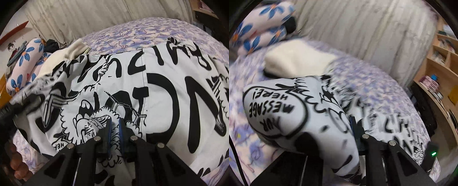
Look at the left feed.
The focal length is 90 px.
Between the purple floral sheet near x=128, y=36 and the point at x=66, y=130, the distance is 48.1cm.
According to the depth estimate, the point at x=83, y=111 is 14.2cm from the camera.
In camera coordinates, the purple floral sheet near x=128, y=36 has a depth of 37.1cm.
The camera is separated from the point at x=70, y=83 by 18.4cm.
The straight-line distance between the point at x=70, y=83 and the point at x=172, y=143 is 21.9cm.
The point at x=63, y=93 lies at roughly 16.8cm from the camera.
